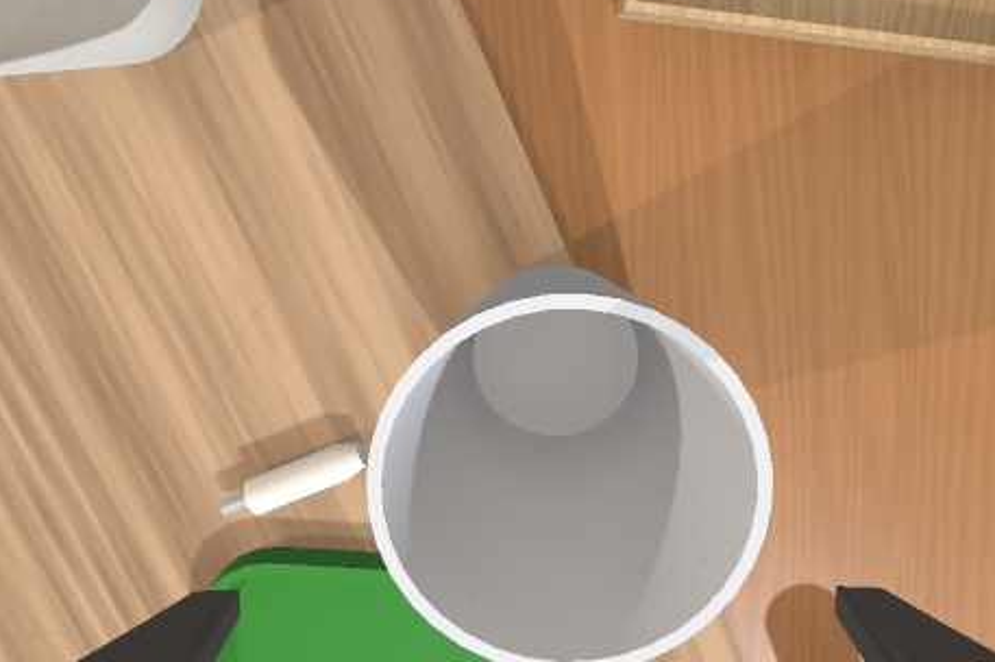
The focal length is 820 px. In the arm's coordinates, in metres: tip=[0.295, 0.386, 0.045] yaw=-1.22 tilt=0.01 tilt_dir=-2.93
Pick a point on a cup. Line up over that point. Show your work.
Cup: at (569, 475)
Going straight down, the gripper lands at: (533, 359)
Error right in the picture ≈ 0.010 m
Error up in the picture ≈ -0.027 m
Picture right, in the arm's axes = (cos(yaw), sin(yaw)) = (cos(-1.22), sin(-1.22)) = (0.344, -0.939)
Picture up, in the arm's axes = (-sin(yaw), cos(yaw)) = (0.939, 0.344)
Move = error right × picture right + error up × picture up = 0.010 × (0.344, -0.939) + (-0.027) × (0.939, 0.344) = (-0.022, -0.019) m
Target = tip + move = (0.295, 0.386) + (-0.022, -0.019) = (0.273, 0.367) m
Distance to move = √((-0.022)² + (-0.019)²) = 0.029 m
Already lined up (within 0.02 m)? 0.029 ≥ 0.02, so no
